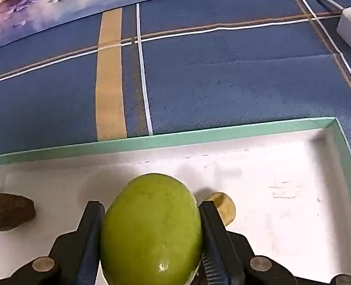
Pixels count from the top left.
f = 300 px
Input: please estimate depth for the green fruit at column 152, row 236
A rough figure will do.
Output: Close to 92mm.
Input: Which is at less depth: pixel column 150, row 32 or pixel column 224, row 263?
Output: Pixel column 224, row 263 is nearer the lens.
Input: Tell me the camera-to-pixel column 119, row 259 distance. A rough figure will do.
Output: The camera is 91mm from pixel column 119, row 259.
